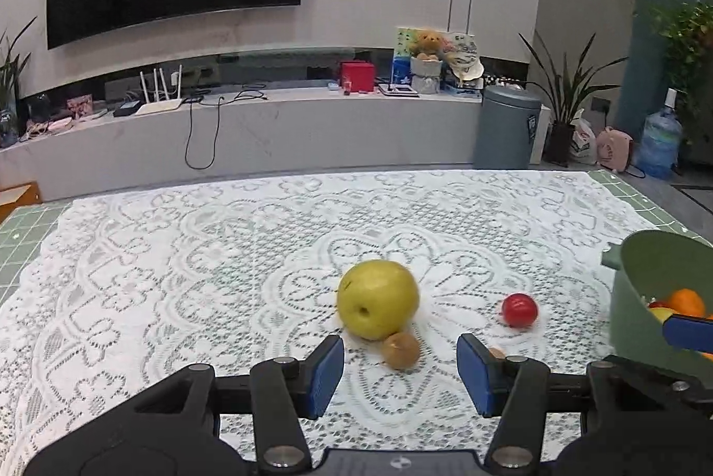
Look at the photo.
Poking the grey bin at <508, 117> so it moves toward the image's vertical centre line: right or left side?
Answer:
right
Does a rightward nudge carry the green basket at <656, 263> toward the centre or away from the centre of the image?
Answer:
away from the centre
